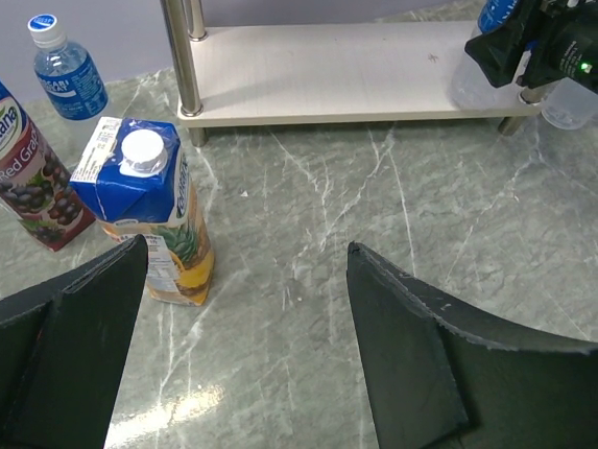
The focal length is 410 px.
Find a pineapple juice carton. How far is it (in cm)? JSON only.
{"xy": [130, 178], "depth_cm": 28.4}
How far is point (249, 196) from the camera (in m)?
0.547
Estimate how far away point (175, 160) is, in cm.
30.9
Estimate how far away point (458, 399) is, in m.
0.065
